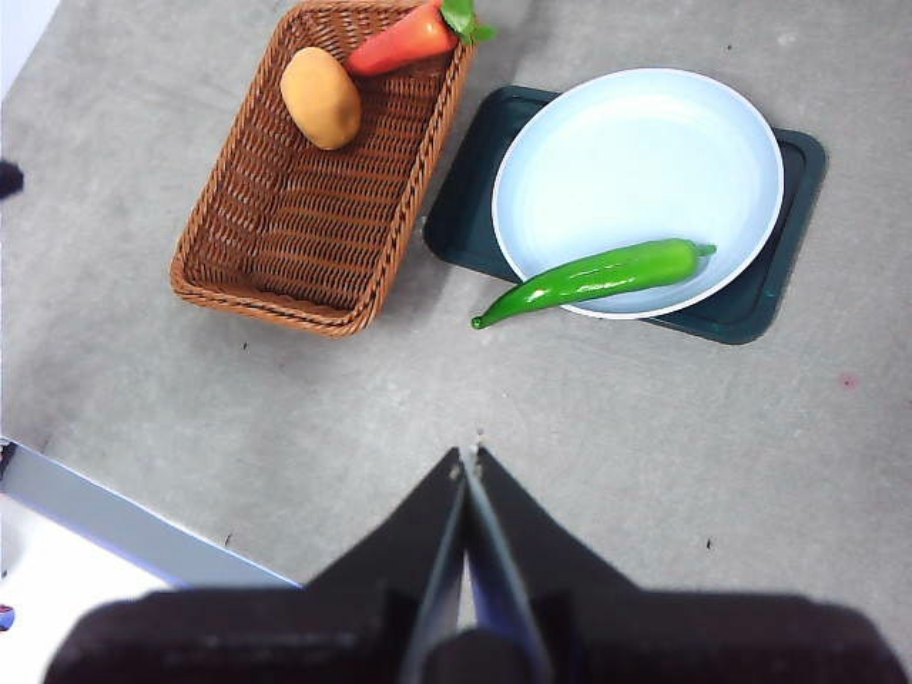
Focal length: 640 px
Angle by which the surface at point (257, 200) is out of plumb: 9°
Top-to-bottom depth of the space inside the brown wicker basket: 6.1 cm
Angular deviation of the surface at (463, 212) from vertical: 88°
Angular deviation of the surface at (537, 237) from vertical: 70°
